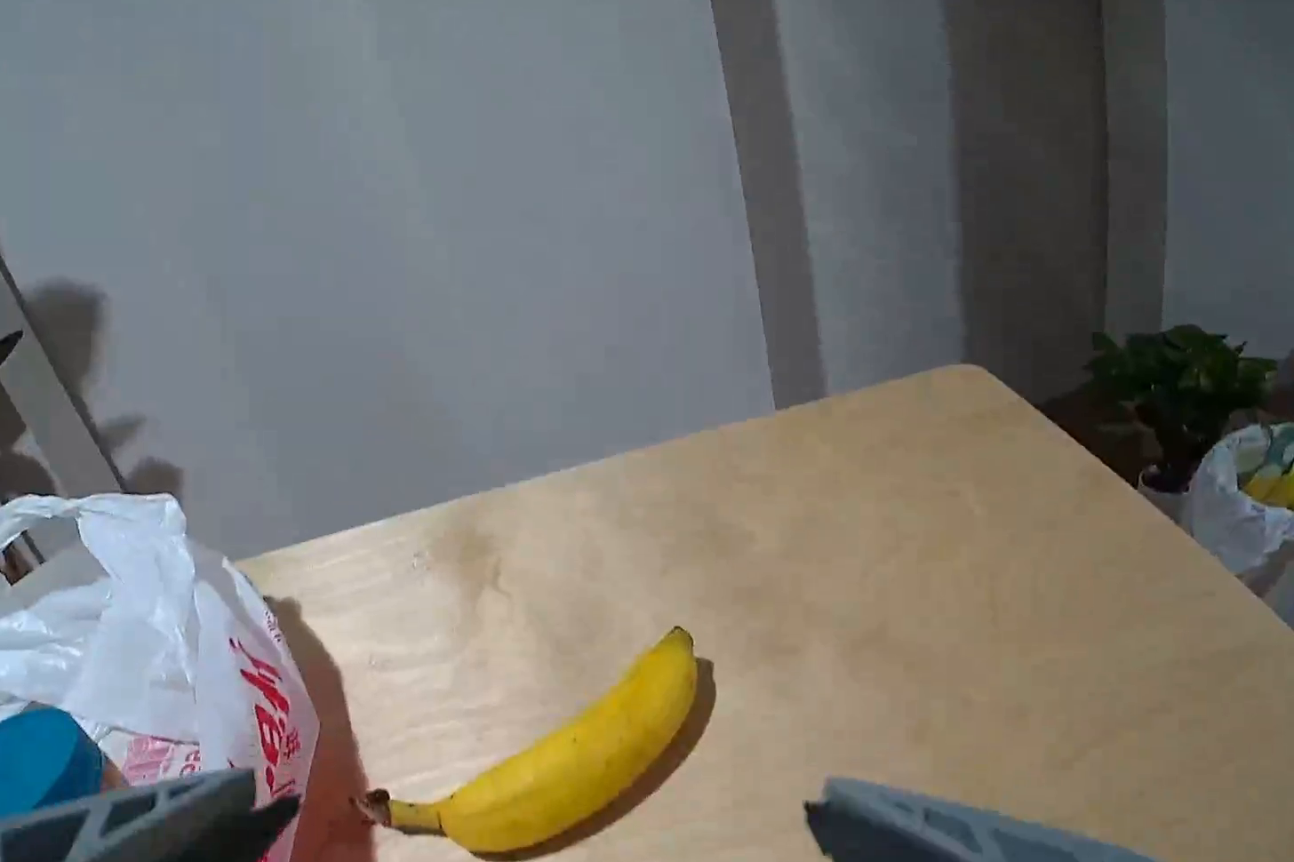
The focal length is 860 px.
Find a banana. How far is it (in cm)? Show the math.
Position in the image: (590, 761)
Opposite edges: (430, 832), (696, 688)
Size in pixels = √((696 − 430)² + (832 − 688)²) = 302 px
Real size ≈ 12.1 cm
Depth = focal length × real size ÷ size in pixels = 860 × 12.1 ÷ 302 = 34.5 cm
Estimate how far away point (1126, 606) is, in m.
0.350
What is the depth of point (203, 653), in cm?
36.8
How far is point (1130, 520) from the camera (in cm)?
39.0
